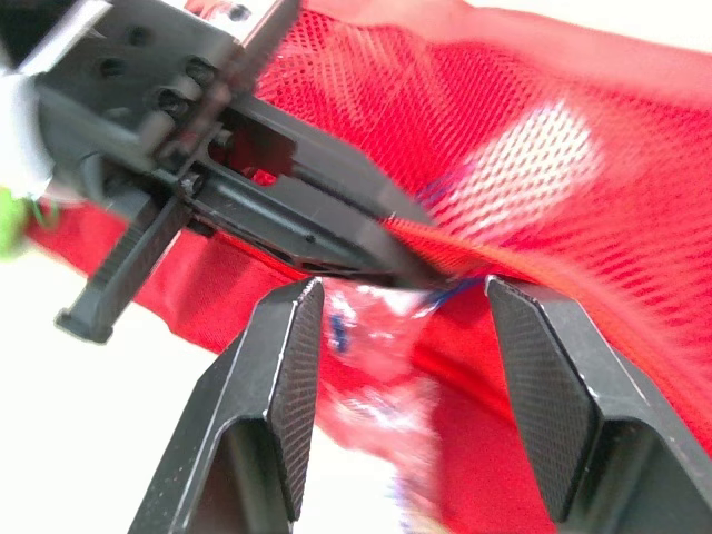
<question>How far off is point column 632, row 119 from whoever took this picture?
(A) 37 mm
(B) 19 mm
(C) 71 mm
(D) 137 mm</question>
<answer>D</answer>
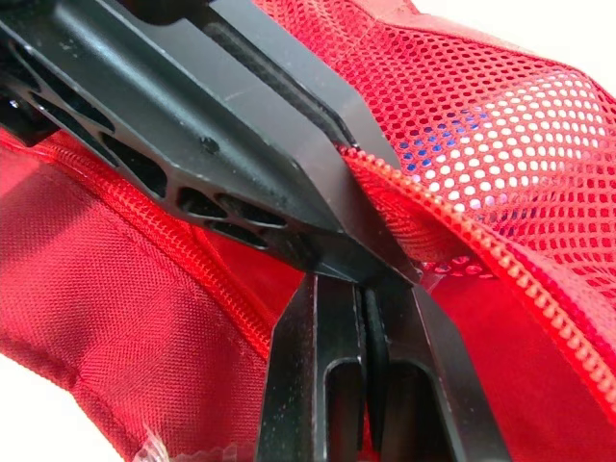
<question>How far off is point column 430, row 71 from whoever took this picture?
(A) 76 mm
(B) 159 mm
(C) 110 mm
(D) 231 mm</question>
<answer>C</answer>
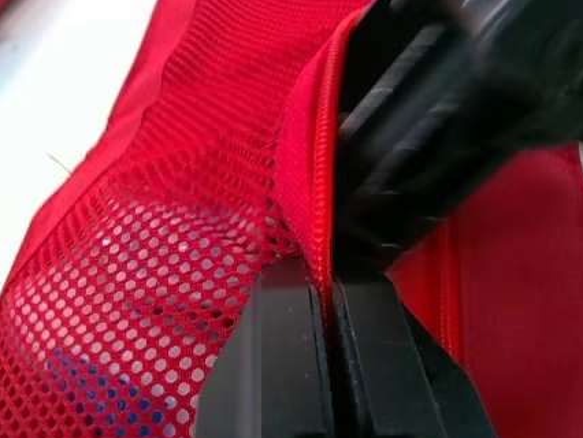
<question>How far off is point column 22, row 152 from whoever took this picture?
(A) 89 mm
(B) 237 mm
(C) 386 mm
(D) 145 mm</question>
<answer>B</answer>
